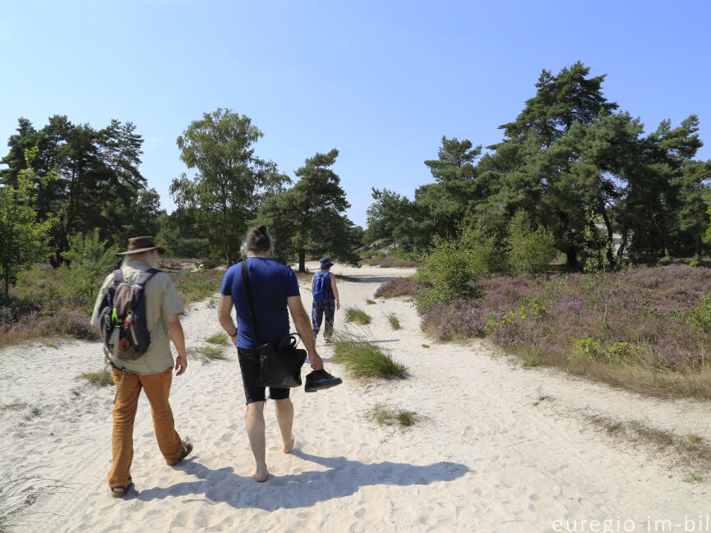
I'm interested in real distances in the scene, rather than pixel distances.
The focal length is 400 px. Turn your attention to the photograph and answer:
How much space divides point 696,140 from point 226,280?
1648 inches

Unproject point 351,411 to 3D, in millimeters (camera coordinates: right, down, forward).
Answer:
(-59, 1888, 5241)

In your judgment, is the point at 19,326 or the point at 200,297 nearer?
the point at 19,326

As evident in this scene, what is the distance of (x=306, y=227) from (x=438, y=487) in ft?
87.1

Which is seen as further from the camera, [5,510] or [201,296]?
[201,296]

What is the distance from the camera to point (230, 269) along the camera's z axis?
3326mm

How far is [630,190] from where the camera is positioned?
23.9 m

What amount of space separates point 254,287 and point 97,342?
7635 mm

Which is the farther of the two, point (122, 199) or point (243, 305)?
point (122, 199)

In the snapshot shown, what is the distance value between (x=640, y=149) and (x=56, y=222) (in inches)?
1167

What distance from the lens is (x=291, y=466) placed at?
3791mm

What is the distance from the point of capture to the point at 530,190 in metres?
24.3

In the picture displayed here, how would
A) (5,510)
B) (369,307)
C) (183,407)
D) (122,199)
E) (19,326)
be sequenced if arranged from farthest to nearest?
(122,199)
(369,307)
(19,326)
(183,407)
(5,510)

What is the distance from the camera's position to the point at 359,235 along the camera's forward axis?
76.1 metres

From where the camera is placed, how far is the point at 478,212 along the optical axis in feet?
85.3

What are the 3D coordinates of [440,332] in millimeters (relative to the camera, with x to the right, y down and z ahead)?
(2124, 1640, 10033)

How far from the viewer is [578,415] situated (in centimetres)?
467

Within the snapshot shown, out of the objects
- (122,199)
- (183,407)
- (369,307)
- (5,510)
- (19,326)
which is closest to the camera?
(5,510)

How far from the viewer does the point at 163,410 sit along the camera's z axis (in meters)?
3.36

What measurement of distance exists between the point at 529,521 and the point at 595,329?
6016mm

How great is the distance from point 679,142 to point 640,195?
13136 mm

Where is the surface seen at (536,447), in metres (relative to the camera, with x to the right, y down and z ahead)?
(1.80, 1.80, 4.04)

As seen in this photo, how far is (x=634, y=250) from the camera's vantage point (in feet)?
92.5
